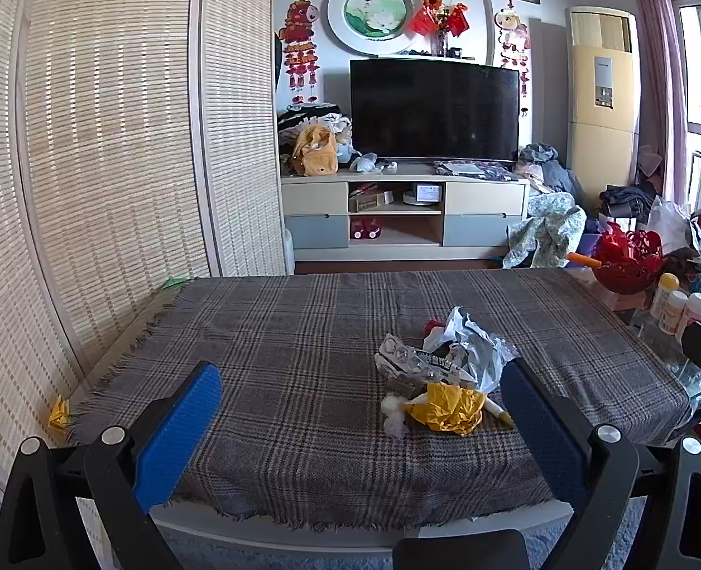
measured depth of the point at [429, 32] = 170.3 centimetres
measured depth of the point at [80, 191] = 57.0 centimetres
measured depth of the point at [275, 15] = 169.9 centimetres
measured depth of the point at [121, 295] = 73.2 centimetres
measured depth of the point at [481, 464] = 34.2 centimetres
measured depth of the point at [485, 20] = 165.6 centimetres
